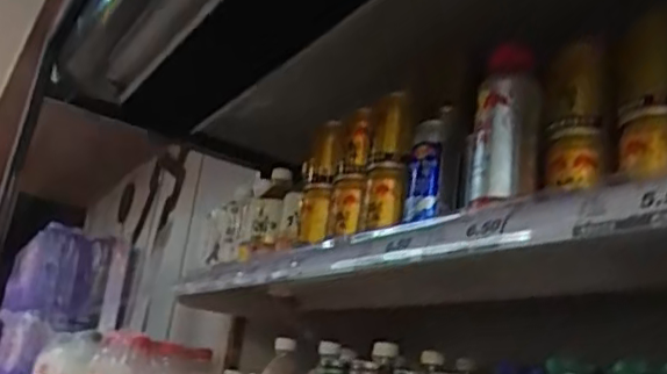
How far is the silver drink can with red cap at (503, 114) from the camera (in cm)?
64.3
